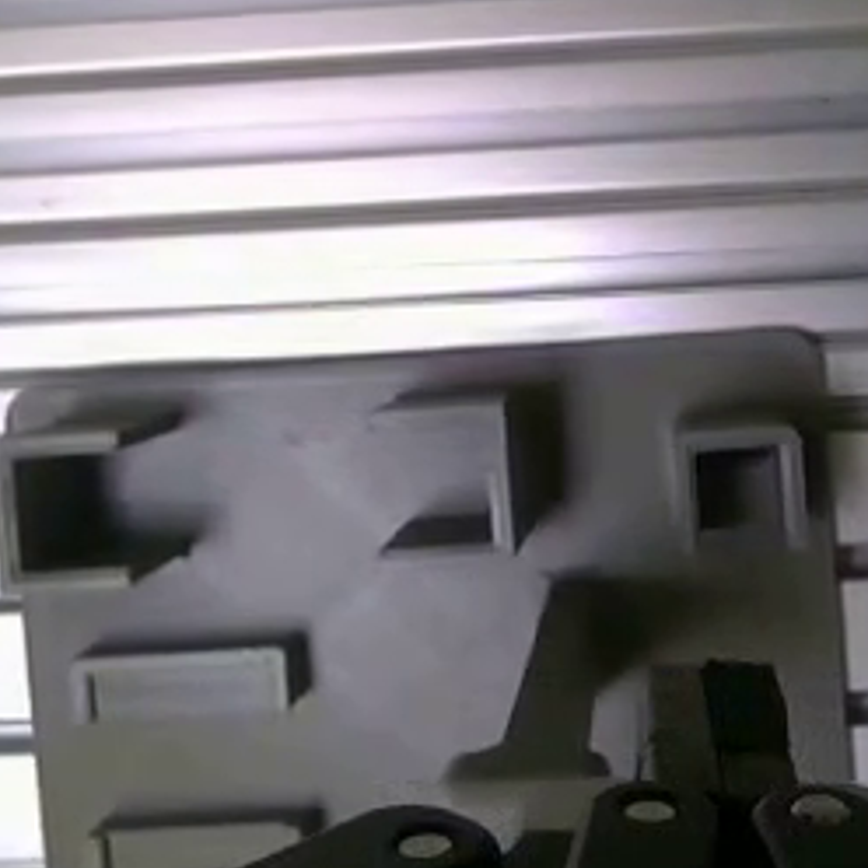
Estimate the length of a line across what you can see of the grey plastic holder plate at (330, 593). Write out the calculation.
Physical size: about 21.5 cm
Opposite edges: (32, 663), (829, 549)
Size in pixels = sqrt((829 - 32)^2 + (663 - 549)^2) = 805 px
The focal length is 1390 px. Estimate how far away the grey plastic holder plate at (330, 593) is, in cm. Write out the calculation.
Distance from the camera = focal length * physical size / size in pixels = 1390 * 21.5 / 805 = 37.1 cm
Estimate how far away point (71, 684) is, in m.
0.362
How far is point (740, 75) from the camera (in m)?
0.361
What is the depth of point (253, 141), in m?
0.369
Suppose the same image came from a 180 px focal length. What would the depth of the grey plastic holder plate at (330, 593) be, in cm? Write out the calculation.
Distance from the camera = focal length * physical size / size in pixels = 180 * 21.5 / 805 = 4.8 cm
